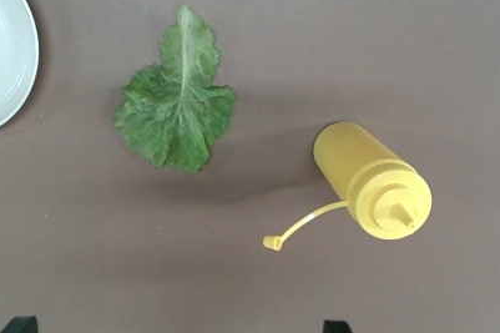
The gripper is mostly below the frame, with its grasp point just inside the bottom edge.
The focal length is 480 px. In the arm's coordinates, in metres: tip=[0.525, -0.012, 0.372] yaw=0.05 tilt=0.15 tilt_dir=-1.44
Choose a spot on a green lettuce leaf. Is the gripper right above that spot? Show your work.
Green lettuce leaf: at (173, 114)
Where the gripper would land: (199, 122)
Error right in the image ≈ -0.028 m
Error up in the image ≈ 0.009 m
Image right, in the arm's axes = (cos(yaw), sin(yaw)) = (cos(0.05), sin(0.05)) = (0.999, 0.050)
Image up, in the arm's axes = (-sin(yaw), cos(yaw)) = (-0.050, 0.999)
Move = error right × image right + error up × image up = -0.028 × (0.999, 0.050) + 0.009 × (-0.050, 0.999) = (-0.028, 0.008) m
New position = tip + move = (0.525, -0.012) + (-0.028, 0.008) = (0.497, -0.004) m
Distance to move = √((-0.028)² + 0.008²) = 0.029 m
Lined up (within 0.02 m)? 0.029 ≥ 0.02, so no
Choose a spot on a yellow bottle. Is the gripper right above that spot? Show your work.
Yellow bottle: at (382, 191)
Where the gripper would land: (199, 122)
Error right in the image ≈ 0.143 m
Error up in the image ≈ -0.026 m
Image right, in the arm's axes = (cos(yaw), sin(yaw)) = (cos(0.05), sin(0.05)) = (0.999, 0.050)
Image up, in the arm's axes = (-sin(yaw), cos(yaw)) = (-0.050, 0.999)
Move = error right × image right + error up × image up = 0.143 × (0.999, 0.050) + (-0.026) × (-0.050, 0.999) = (0.144, -0.019) m
New position = tip + move = (0.525, -0.012) + (0.144, -0.019) = (0.669, -0.031) m
Distance to move = √(0.144² + (-0.019)²) = 0.145 m
Lined up (within 0.02 m)? 0.145 ≥ 0.02, so no
